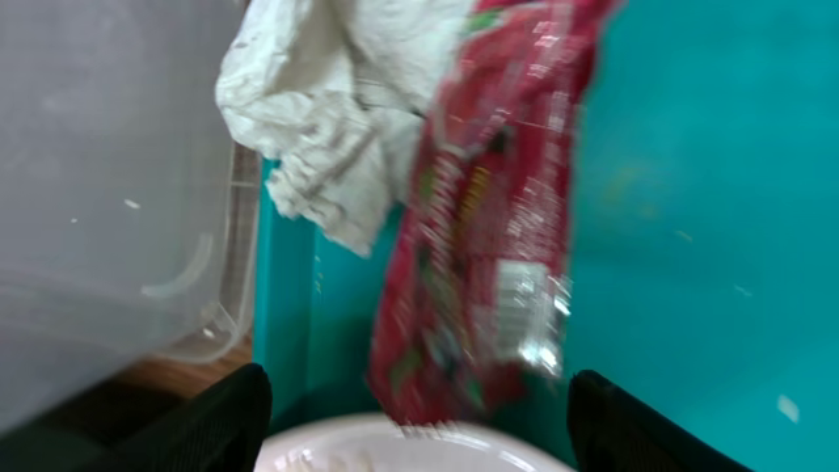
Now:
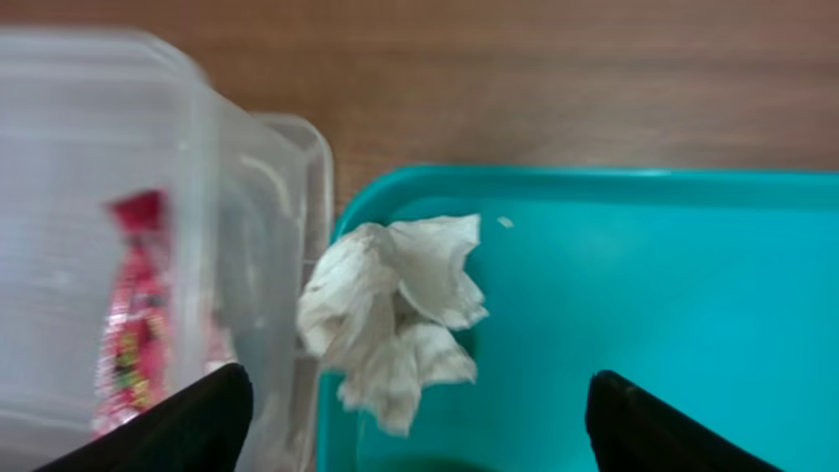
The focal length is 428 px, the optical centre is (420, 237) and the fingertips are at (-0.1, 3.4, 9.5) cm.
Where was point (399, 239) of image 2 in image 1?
out of view
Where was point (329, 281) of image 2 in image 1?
[260, 33]
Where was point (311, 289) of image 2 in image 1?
[237, 46]
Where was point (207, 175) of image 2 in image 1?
out of view
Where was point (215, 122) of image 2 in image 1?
out of view
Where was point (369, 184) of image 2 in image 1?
out of view
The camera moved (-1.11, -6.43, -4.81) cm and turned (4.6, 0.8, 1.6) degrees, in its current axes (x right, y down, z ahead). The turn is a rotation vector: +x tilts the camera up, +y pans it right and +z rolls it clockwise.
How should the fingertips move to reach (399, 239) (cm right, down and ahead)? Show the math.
Match in image 1: out of view, so can't triangulate
Depth by eye ≈ 17.7 cm
Right of the camera = (x − centre x) × depth / focal length = (399 − 420) × 17.7 / 428 = -0.9 cm
Down from the camera = (y − centre y) × depth / focal length = (239 − 237) × 17.7 / 428 = 0.1 cm
From the fingertips = (right, down, depth) − fingertips = (-0.9, 0.1, 17.7) − (-0.1, 3.4, 9.5) = (-0.8, -3.3, 8.2) cm
Would closing now pinch that exact spot? no
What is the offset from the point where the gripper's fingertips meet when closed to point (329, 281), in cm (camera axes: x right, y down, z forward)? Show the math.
Match in image 1: (260, 33)
Lens distortion: small
Without the rotation = (260, 33) rotated by (-4.6, -0.8, -1.6) degrees = (254, 77)
Parallax in y = 77 − 281 = -204 px
Pixels from centre = 77 − 237 = -160 px
Depth = (focal length × move down − pixels from centre × move ahead) / parallax = (428 × (-6.43) − (-160) × (-4.81)) / (-204) = (-2752.04 − 769.6) / (-204) = -3521.64 / (-204) = 17.3 cm
Right of the camera = (x − centre x) × depth / focal length = (329 − 420) × 17.3 / 428 = -3.7 cm
Down from the camera = (y − centre y) × depth / focal length = (281 − 237) × 17.3 / 428 = 1.8 cm
From the fingertips = (right, down, depth) − fingertips = (-3.7, 1.8, 17.3) − (-0.1, 3.4, 9.5) = (-3.6, -1.6, 7.8) cm
Would closing now pinch that exact spot? no
